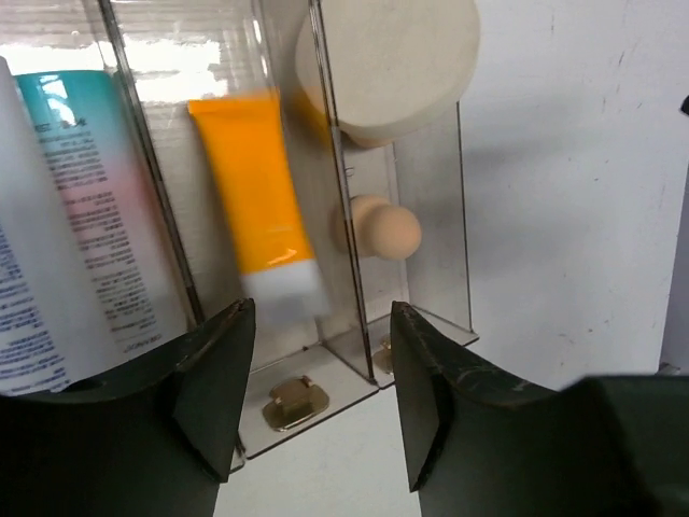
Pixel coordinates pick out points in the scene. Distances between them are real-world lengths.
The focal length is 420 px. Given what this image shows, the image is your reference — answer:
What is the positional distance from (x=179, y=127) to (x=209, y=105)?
22mm

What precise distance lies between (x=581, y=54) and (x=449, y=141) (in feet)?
0.721

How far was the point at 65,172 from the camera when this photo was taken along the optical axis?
155mm

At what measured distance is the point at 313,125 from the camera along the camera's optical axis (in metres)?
0.210

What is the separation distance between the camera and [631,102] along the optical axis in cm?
40.9

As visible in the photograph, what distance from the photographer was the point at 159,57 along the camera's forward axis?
202mm

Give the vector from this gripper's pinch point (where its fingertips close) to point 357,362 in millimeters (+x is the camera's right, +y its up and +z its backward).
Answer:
(18, -42, -101)

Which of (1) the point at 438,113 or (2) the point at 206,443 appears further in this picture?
(1) the point at 438,113

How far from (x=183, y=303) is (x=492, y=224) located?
0.845 ft

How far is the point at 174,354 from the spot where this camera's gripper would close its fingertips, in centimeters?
6.4

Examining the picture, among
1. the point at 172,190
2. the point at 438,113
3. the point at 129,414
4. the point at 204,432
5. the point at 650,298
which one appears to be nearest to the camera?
the point at 129,414

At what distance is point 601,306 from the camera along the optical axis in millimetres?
468

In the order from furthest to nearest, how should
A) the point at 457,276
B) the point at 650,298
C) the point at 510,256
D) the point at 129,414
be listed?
1. the point at 650,298
2. the point at 510,256
3. the point at 457,276
4. the point at 129,414

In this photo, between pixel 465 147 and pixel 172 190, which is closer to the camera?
pixel 172 190

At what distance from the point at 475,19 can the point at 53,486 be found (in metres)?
0.217

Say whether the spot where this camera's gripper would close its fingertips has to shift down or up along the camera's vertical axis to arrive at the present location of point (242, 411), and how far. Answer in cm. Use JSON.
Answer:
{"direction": "down", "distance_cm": 6.6}

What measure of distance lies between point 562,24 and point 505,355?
0.944 feet

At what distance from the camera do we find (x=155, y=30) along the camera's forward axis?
199 millimetres

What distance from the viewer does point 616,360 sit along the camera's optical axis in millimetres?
516

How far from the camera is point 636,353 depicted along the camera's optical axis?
1.770 feet

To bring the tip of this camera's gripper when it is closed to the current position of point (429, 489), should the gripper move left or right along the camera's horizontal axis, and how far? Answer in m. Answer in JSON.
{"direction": "right", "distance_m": 0.025}

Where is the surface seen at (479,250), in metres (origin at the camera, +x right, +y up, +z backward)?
(0.118, 0.010, -0.348)

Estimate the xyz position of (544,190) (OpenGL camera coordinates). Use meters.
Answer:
(0.184, 0.064, -0.372)

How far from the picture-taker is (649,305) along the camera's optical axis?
0.527 meters

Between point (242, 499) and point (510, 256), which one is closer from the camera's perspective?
point (242, 499)

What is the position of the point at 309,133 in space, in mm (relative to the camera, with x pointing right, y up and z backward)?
(-16, 76, -248)

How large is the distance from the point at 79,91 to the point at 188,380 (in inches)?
4.99
